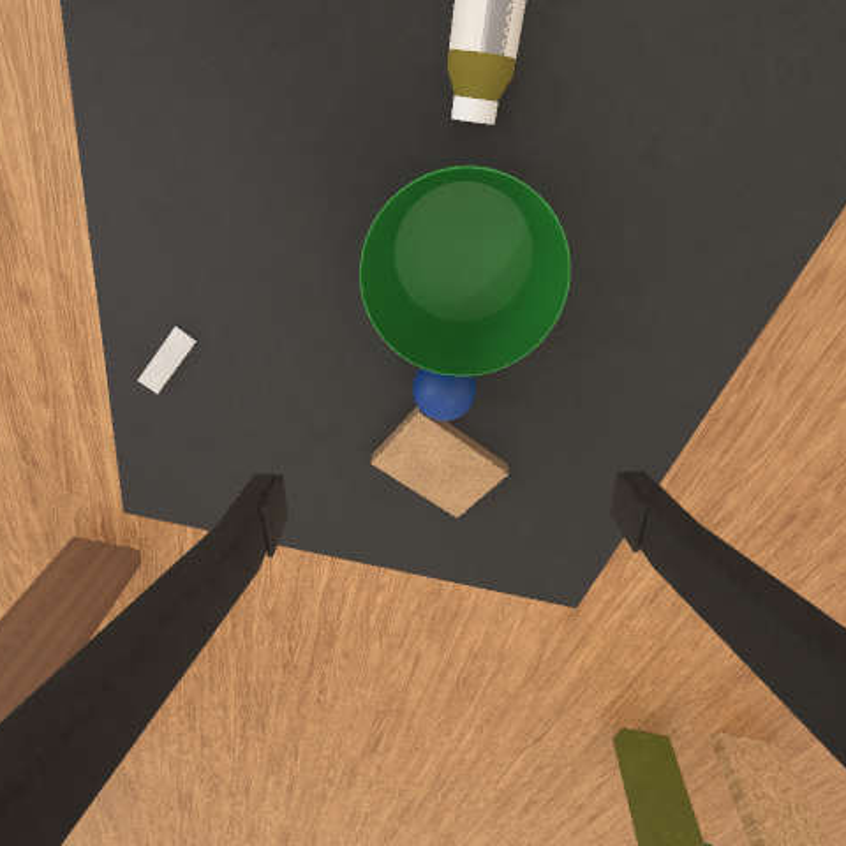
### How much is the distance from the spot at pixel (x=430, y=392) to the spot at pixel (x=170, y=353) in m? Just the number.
0.254

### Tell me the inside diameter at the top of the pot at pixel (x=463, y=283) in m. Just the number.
0.145

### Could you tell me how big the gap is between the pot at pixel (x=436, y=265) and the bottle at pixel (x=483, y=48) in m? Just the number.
0.026

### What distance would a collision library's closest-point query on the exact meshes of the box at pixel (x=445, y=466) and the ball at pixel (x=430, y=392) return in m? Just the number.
0.012

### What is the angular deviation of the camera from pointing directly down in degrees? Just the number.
33

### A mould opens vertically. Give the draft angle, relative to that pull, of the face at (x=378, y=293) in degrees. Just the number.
11

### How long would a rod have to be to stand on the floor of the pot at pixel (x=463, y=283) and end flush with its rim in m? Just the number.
0.070

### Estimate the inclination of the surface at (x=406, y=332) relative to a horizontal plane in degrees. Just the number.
78

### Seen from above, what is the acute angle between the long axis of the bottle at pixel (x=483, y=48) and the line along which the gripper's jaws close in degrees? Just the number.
84

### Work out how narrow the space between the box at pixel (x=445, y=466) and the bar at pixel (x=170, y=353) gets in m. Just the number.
0.202

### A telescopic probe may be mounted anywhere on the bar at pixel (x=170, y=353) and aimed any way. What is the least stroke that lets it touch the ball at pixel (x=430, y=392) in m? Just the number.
0.207

